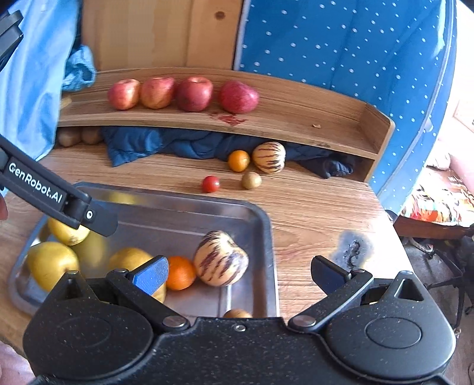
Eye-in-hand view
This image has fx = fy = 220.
Input: depth check: moving the striped yellow melon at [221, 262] to the red stain, does it go closer to the camera or farther from it?
Output: farther
Input: Tell me: is the red stain closer to or farther from the camera than the orange at [181, 276]?
Output: farther
Input: Horizontal direction for moving the steel tray at [158, 222] to the red stain? (left/right)
Output: right
Input: is a 0.035 meters opening between the fingers wide enough for the striped yellow melon?
Output: No.
